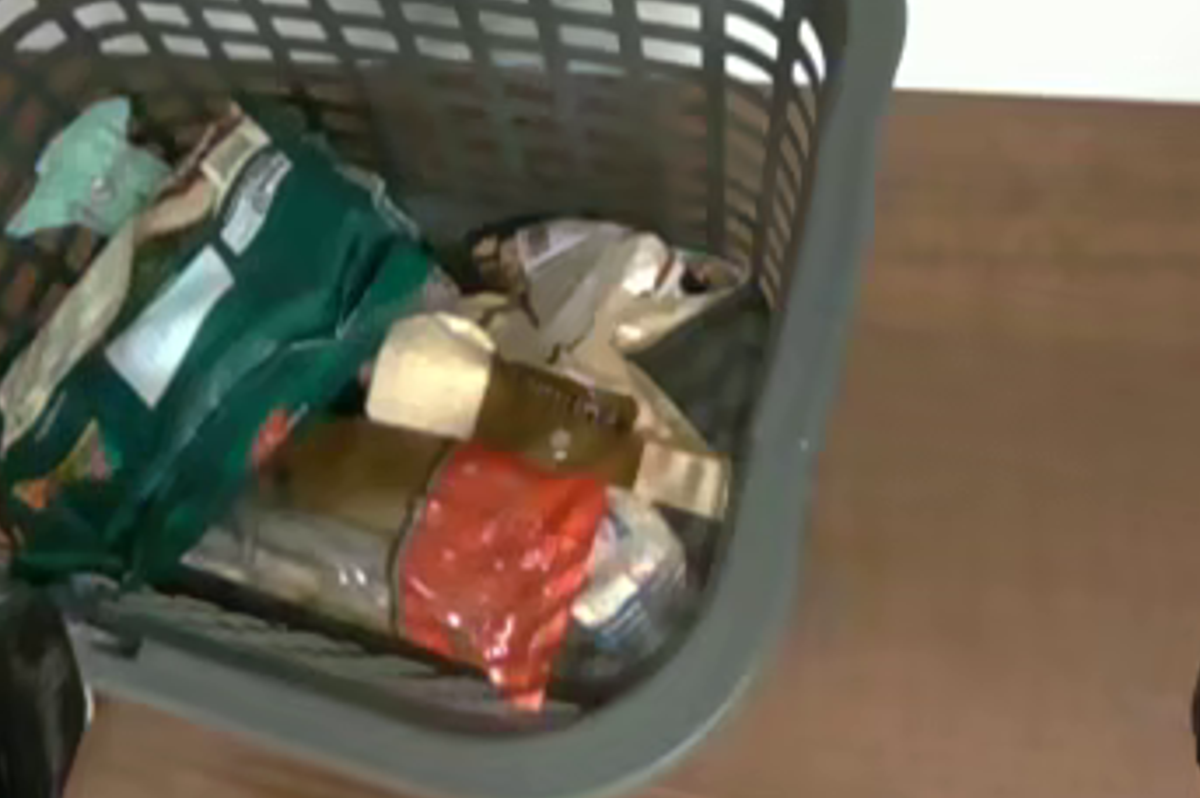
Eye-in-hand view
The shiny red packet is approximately 7 cm in width.
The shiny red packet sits 45 cm from the camera.
